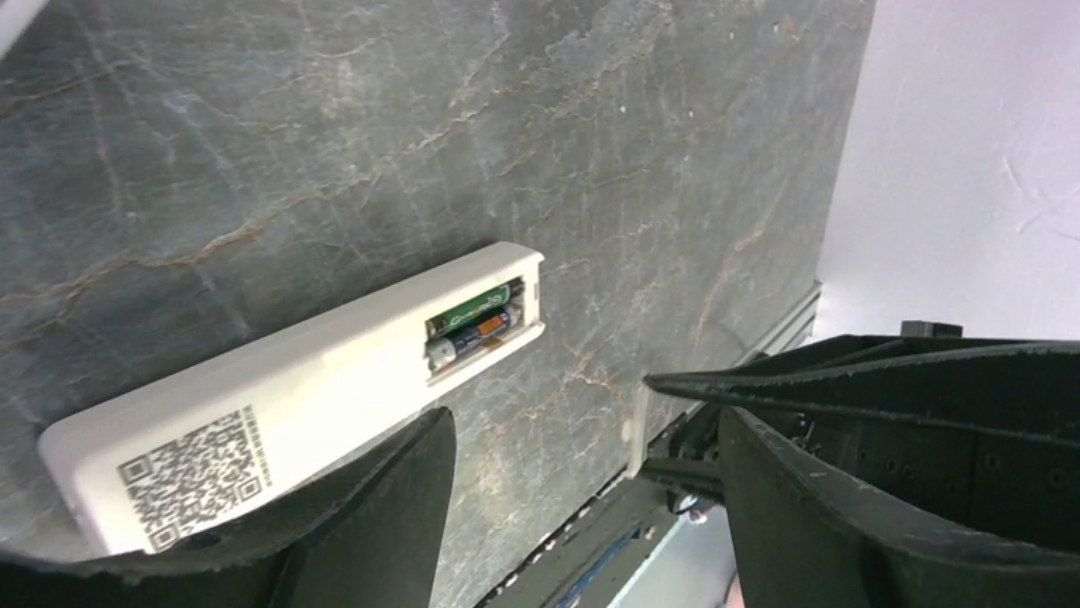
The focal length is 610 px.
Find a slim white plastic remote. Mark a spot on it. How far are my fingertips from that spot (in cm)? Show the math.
Where the fingertips would meet: pixel (584, 417), depth ≈ 14.9 cm
Slim white plastic remote: pixel (189, 450), depth ≈ 13.5 cm
Ahead = object depth - fingertip depth = 13.5 - 14.9 = -1.4 cm
Right of the fingertips ≈ -8.8 cm
Down from the fingertips ≈ 0.6 cm
Straight-line distance = √(ahead² + right² + down²) = √((-1.4)² + (-8.8)² + 0.6²) = 8.9 cm
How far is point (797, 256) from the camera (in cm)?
61.8
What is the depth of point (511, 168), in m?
0.226
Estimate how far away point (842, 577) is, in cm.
7.4
